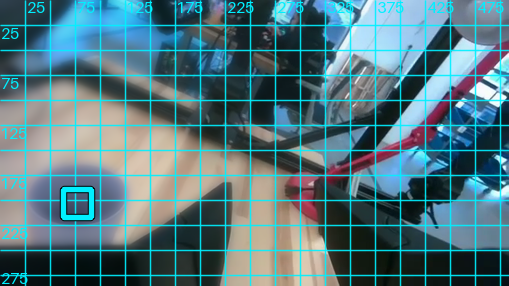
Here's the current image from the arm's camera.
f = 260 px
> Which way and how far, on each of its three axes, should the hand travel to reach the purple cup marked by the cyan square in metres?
left by 0.198 m, down by 0.093 m and forward by 0.133 m
